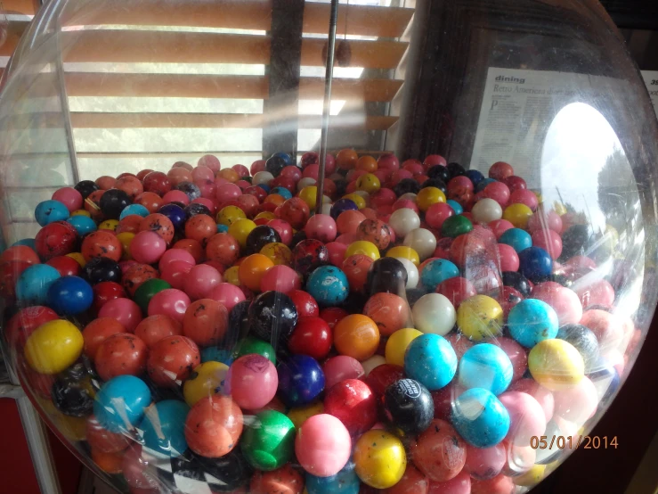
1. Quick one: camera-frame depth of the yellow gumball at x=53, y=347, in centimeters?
30.3
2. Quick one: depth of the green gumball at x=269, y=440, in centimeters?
27.5
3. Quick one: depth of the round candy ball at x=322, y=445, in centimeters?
27.1
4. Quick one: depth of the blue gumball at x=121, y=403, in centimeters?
28.3
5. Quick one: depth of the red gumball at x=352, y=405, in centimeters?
28.2
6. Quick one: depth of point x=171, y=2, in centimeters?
34.7
